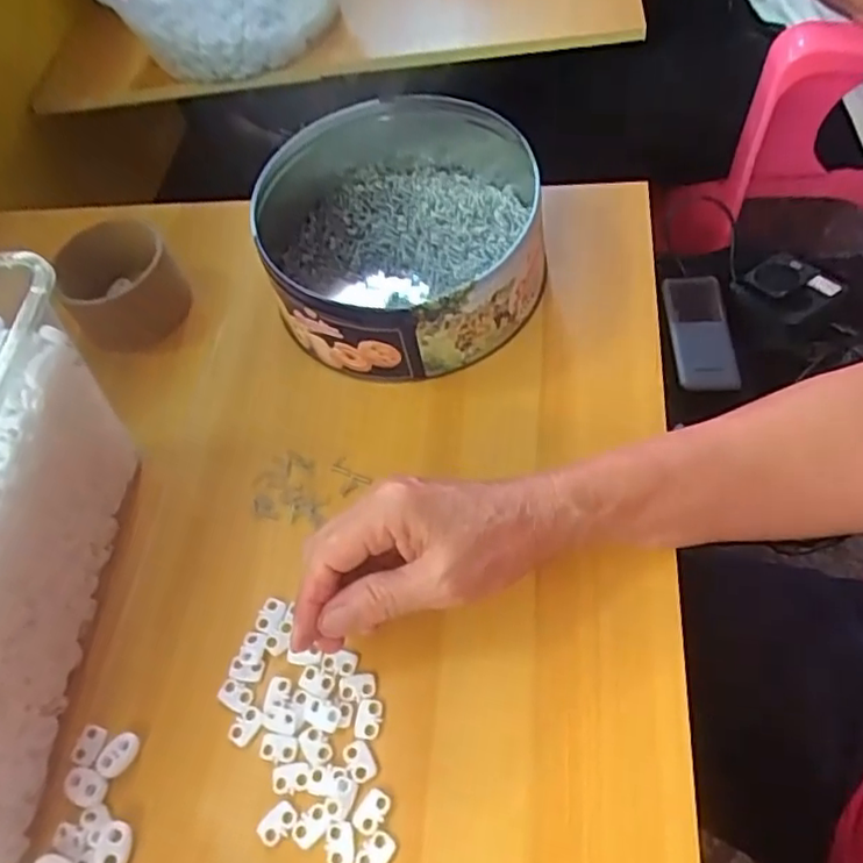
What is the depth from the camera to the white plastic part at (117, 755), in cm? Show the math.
Opposite edges: (136, 734), (101, 776)
Real span across the view ≈ 2.7 cm
Apparent span = √((136 - 101)² + (776 - 734)²) = 55 px
Focal length ≈ 730 px
Depth = focal length × real span / apparent span = 730 × 2.7 / 55 = 35.8 cm
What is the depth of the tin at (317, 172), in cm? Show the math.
Opposite edges: (252, 236), (543, 236)
Real span across the view ≈ 19.8 cm
Apparent span = 543 - 252 = 291 px
Depth = focal length × real span / apparent span = 730 × 19.8 / 291 = 49.7 cm
